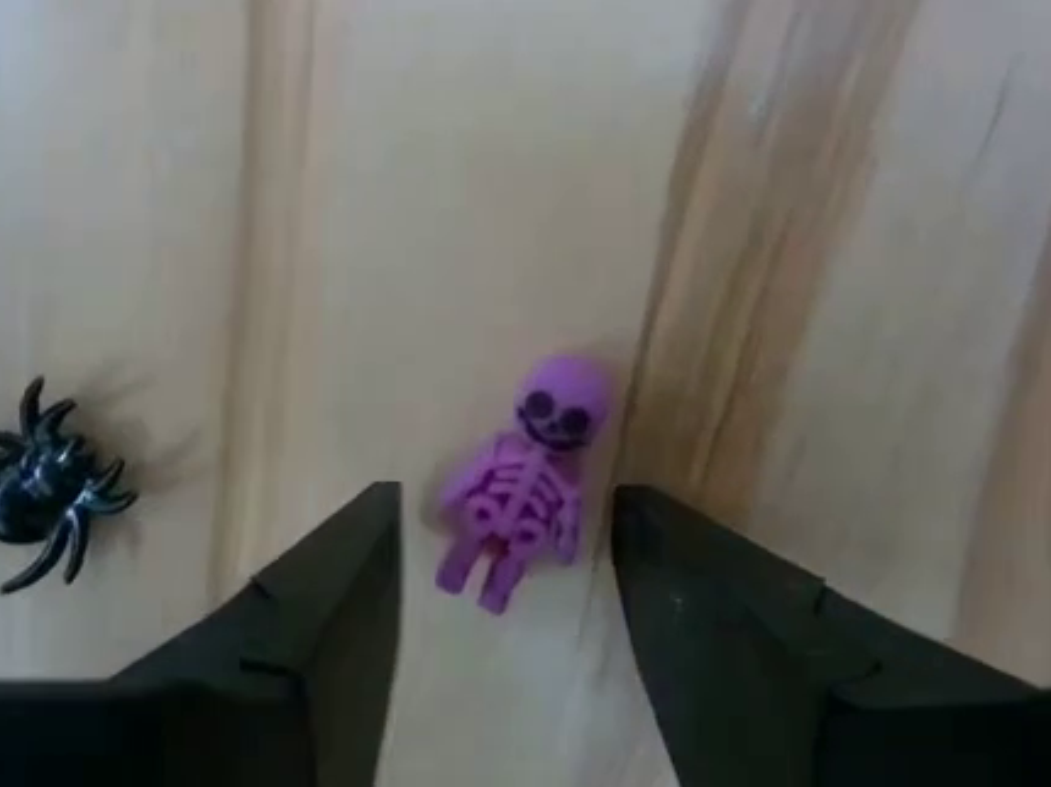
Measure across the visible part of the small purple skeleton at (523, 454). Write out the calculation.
True size ≈ 3.4 cm
Edge pixels: (489, 609), (545, 361)
Size in pixels = √((545 − 489)² + (609 − 361)²) = 254 px
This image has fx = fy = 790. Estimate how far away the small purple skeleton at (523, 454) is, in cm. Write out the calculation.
Depth = focal length × true size ÷ size in pixels = 790 × 3.4 ÷ 254 = 10.6 cm
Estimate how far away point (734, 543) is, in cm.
8.6
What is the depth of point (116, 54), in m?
0.100
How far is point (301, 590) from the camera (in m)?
0.073
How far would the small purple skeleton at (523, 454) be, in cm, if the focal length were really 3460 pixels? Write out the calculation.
Depth = focal length × true size ÷ size in pixels = 3460 × 3.4 ÷ 254 = 46.3 cm
